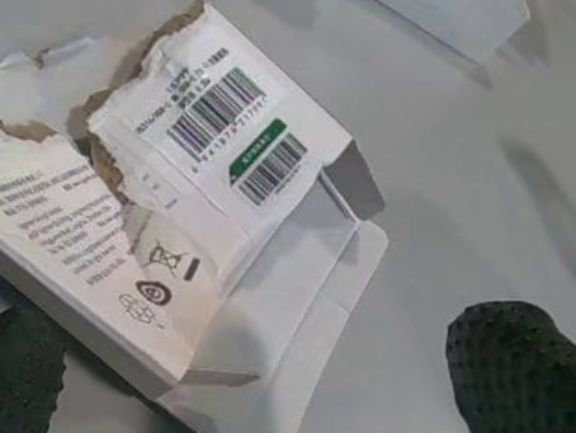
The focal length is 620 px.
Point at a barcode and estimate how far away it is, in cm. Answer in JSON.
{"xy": [229, 98], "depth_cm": 16.7}
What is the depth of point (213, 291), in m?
0.142
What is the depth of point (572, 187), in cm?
29.3
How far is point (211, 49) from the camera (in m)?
0.169
